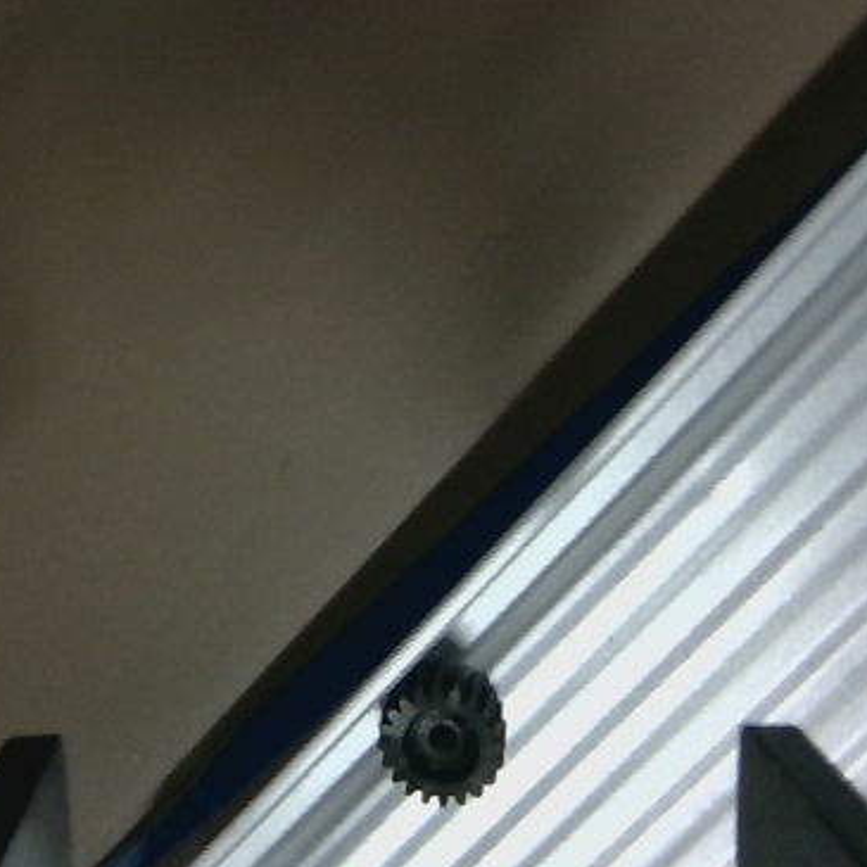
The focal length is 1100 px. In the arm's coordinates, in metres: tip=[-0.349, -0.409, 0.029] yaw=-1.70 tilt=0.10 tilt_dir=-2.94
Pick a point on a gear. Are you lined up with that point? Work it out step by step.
Gear: pixel (443, 720)
Spot straight below the gripper: (372, 636)
Gap right in the image ~ 0.011 m
Gap up in the image ~ -0.010 m
Image right, in the arm's axes = (cos(yaw), sin(yaw)) = (cos(-1.70), sin(-1.70)) = (-0.129, -0.992)
Image up, in the arm's axes = (-sin(yaw), cos(yaw)) = (0.992, -0.129)
Move = gap right * image right + gap up * image up = 0.011 * (-0.129, -0.992) + (-0.010) * (0.992, -0.129) = (-0.011, -0.010) m
Goal = tip + move = (-0.349, -0.409) + (-0.011, -0.010) = (-0.360, -0.419) m
Length of the move = sqrt((-0.011)**2 + (-0.010)**2) = 0.015 m
Lined up (within 0.02 m)? 0.015 < 0.02, so yes
